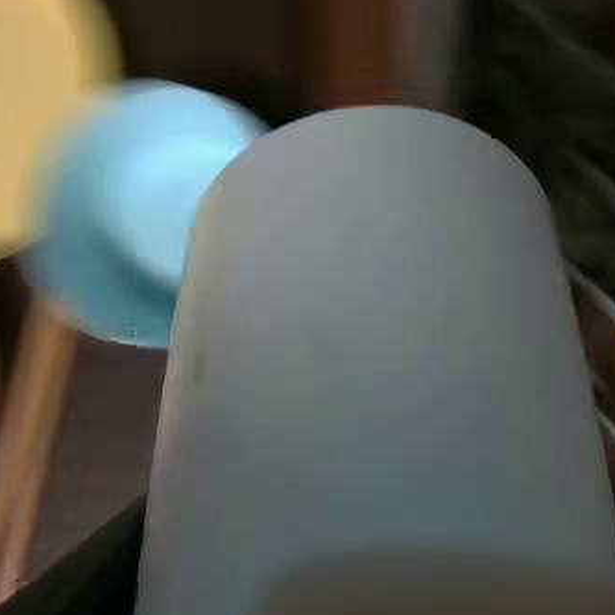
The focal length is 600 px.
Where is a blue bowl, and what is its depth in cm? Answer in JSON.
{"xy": [144, 156], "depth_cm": 29.2}
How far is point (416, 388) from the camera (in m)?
0.069
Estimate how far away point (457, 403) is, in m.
0.069
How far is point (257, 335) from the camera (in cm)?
7.5
